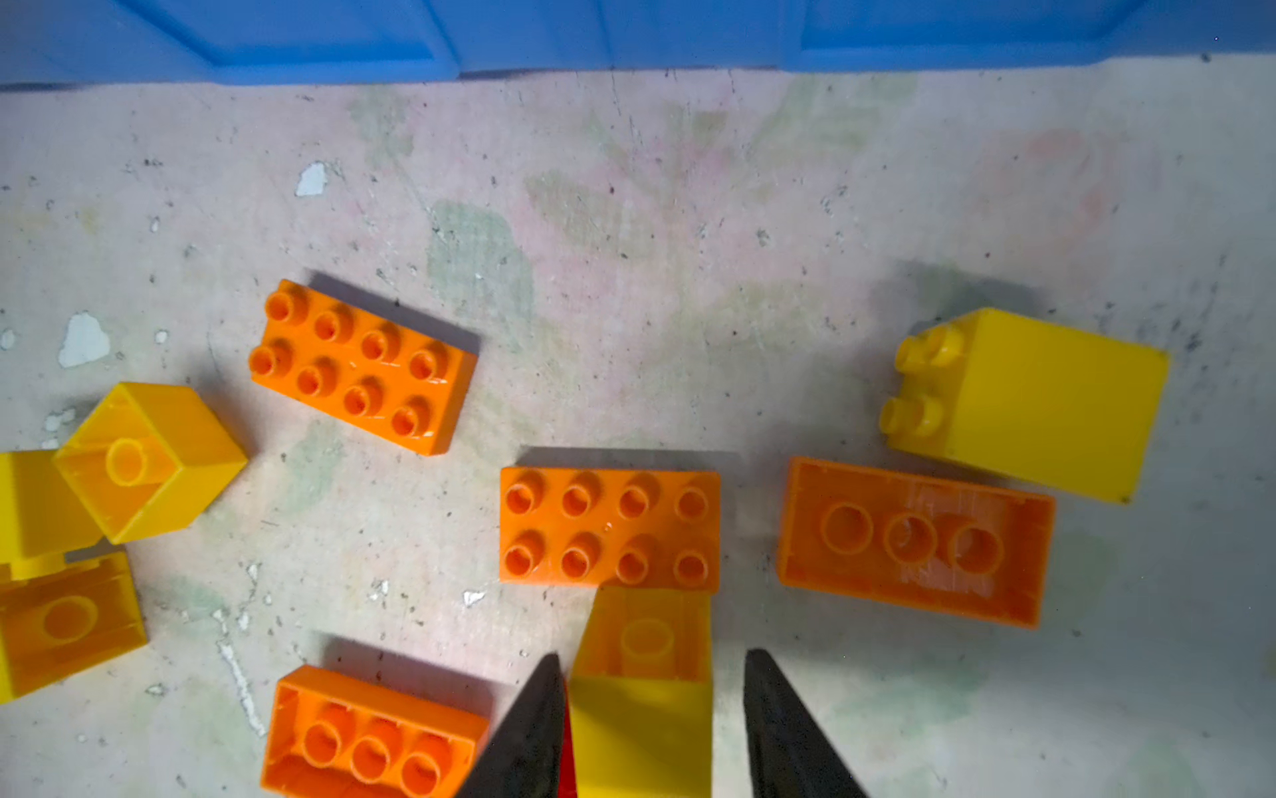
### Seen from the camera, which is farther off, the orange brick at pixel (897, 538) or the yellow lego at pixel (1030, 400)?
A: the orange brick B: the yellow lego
A

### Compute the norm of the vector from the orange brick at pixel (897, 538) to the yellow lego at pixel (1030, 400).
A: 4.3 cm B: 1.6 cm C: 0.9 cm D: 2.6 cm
A

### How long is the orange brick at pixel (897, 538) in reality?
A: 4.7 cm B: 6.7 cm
B

